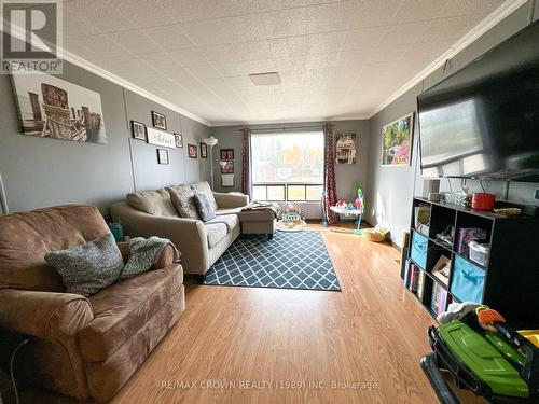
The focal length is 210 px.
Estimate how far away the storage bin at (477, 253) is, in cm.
127.7
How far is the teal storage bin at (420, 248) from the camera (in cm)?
195.6
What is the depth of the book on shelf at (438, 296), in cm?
171.1
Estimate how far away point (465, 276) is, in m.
1.378
